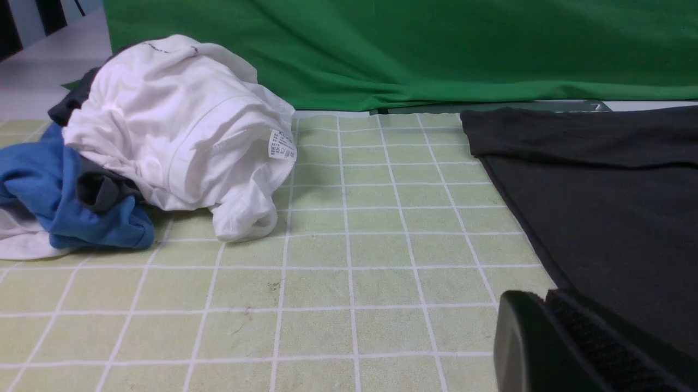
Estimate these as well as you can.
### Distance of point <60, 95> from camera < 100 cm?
Yes

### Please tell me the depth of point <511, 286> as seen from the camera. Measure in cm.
34 cm

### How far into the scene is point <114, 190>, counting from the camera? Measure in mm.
354 mm

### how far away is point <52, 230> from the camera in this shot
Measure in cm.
33 cm

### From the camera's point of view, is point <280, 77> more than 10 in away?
Yes

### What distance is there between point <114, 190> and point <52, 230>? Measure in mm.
47 mm

